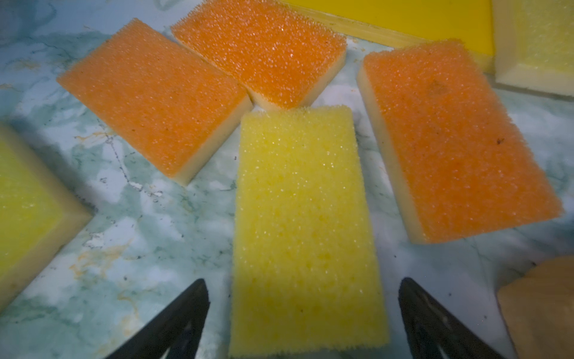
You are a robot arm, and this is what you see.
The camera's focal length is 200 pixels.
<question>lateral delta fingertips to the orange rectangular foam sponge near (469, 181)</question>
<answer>Right 9.3 cm</answer>
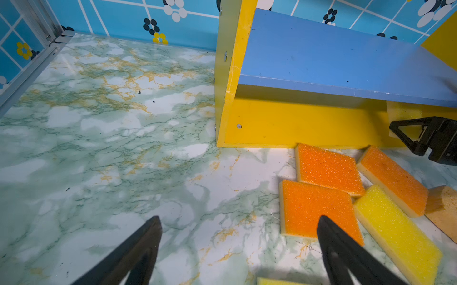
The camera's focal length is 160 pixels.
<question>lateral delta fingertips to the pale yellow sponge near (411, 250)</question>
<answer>Right 25.8 cm</answer>
